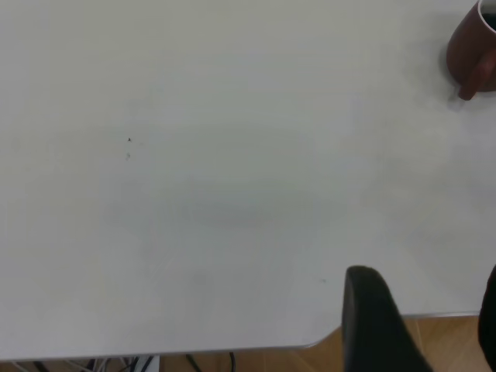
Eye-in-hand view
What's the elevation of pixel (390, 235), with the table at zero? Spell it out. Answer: zero centimetres
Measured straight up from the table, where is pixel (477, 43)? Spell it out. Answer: seven centimetres
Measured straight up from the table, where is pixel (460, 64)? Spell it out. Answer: three centimetres
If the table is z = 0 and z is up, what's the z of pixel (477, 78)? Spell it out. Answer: five centimetres
